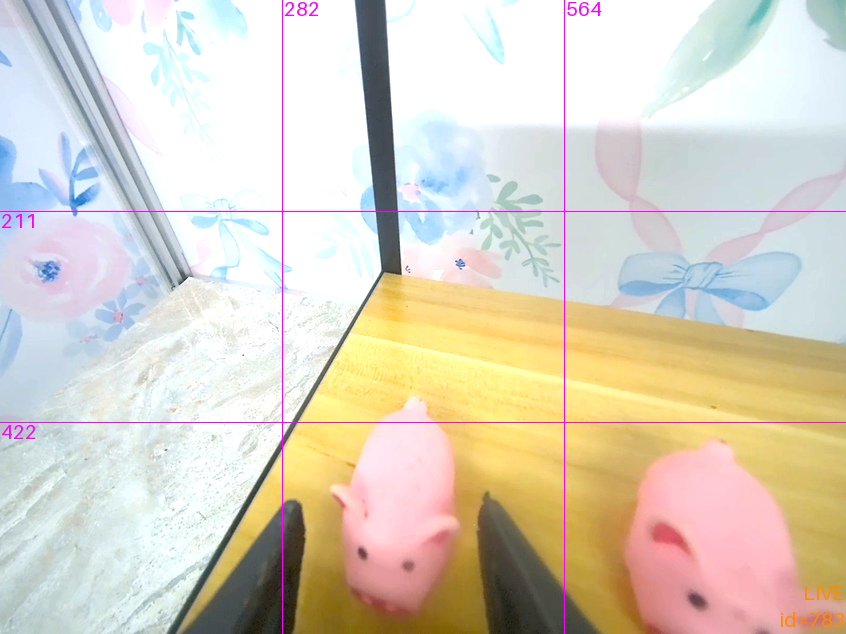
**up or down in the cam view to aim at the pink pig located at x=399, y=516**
Up.

